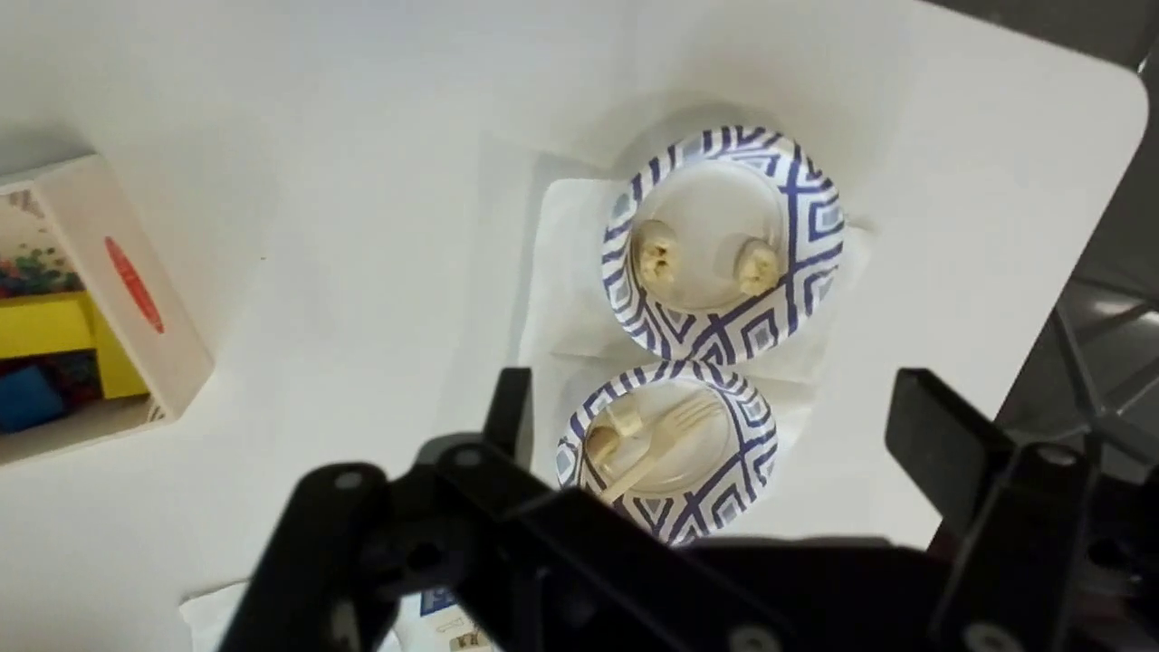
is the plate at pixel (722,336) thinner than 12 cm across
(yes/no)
No
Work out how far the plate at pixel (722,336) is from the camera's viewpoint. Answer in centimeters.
43.3
